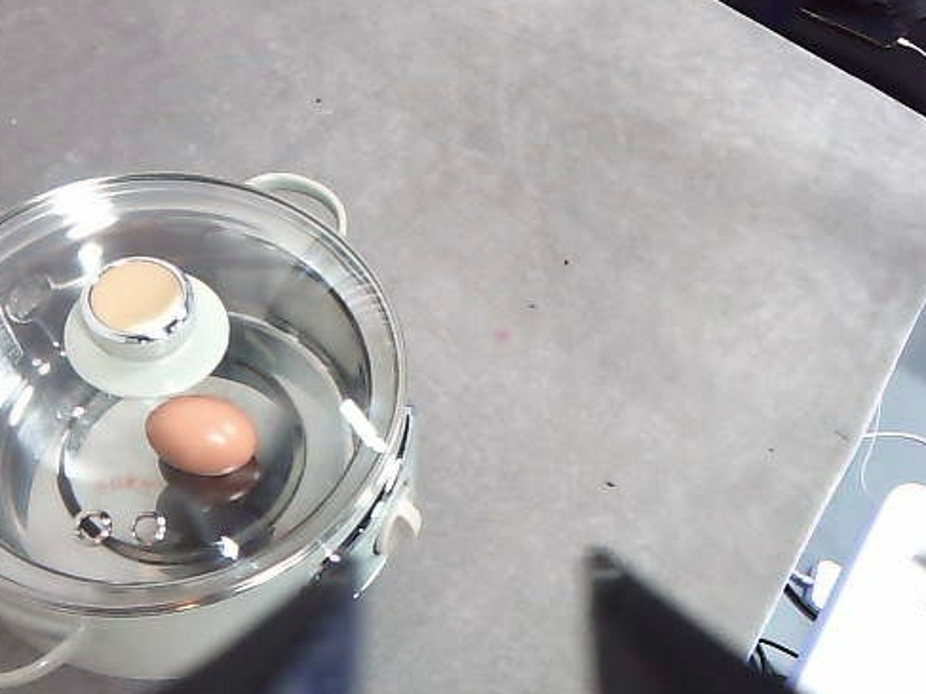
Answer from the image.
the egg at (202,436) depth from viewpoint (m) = 0.484
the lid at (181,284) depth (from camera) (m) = 0.380
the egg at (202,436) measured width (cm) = 6.0
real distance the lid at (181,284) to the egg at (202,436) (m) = 0.128
